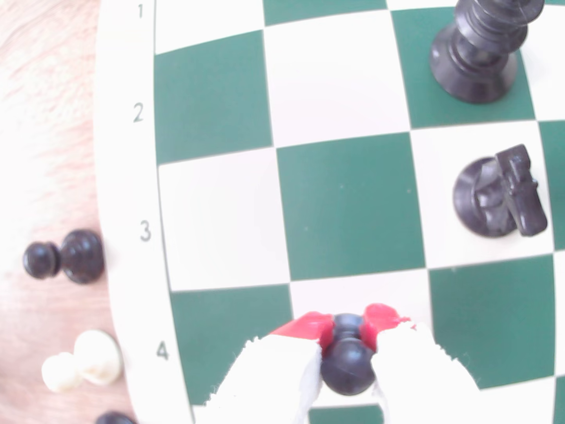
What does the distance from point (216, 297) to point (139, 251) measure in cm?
2.9

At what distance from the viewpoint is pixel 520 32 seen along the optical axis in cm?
8.4

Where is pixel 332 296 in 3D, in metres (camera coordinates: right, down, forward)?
(0.013, 0.023, 0.129)

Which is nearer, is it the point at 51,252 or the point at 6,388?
the point at 51,252

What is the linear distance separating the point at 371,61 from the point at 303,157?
0.109 feet

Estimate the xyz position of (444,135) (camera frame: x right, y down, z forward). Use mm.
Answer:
(43, -21, 122)

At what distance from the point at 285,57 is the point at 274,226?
0.048 metres

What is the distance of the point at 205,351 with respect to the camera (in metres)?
0.137

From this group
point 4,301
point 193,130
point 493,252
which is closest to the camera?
point 493,252

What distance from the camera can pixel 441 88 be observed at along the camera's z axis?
0.403 ft

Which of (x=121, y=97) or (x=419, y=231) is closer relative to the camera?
(x=419, y=231)

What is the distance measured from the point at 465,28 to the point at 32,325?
17.0 centimetres

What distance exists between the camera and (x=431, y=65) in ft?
0.396

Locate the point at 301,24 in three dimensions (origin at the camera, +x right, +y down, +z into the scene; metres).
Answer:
(0.005, -0.055, 0.132)

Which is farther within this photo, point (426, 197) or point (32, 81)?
point (32, 81)

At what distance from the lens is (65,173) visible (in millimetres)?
151

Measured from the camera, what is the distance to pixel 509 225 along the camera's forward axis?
99mm

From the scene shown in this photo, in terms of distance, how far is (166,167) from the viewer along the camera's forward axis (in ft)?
0.461

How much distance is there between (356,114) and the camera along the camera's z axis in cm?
12.8

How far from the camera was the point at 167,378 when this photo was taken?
0.459 feet

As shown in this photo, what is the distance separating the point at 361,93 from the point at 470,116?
0.030 meters

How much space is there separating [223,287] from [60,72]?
101 mm

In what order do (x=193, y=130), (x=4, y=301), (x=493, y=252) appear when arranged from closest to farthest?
(x=493, y=252)
(x=193, y=130)
(x=4, y=301)
